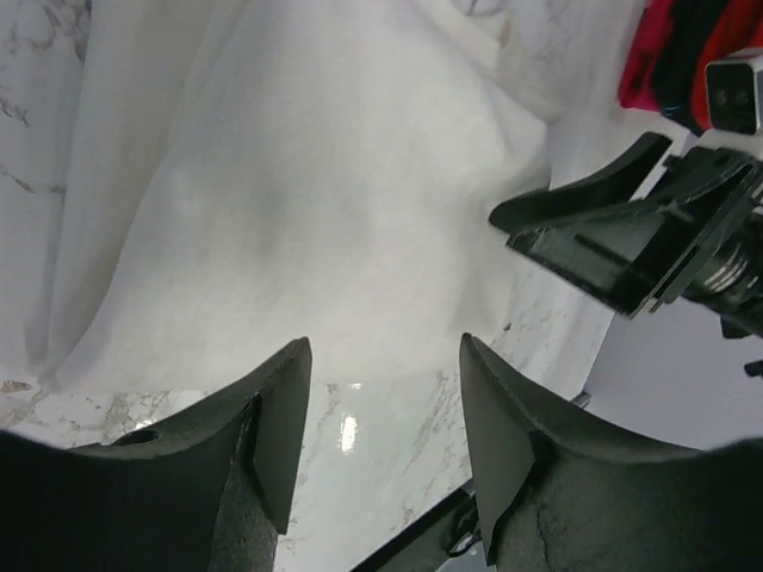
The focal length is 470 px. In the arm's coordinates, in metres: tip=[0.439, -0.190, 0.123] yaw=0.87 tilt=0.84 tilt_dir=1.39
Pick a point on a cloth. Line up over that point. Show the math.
Cloth: pixel (737, 30)
Where the gripper would land: (233, 254)
Gap right in the image ≈ 0.397 m
Gap up in the image ≈ 0.091 m
Image right, in the arm's axes = (cos(yaw), sin(yaw)) = (cos(0.87), sin(0.87)) = (0.645, 0.764)
Image up, in the arm's axes = (-sin(yaw), cos(yaw)) = (-0.764, 0.645)
Move = gap right × image right + gap up × image up = 0.397 × (0.645, 0.764) + 0.091 × (-0.764, 0.645) = (0.187, 0.362) m
Goal = tip + move = (0.439, -0.190) + (0.187, 0.362) = (0.626, 0.172) m
Distance to move = √(0.187² + 0.362²) = 0.407 m
Lined up before the move (within 0.02 m)? 0.407 ≥ 0.02, so no
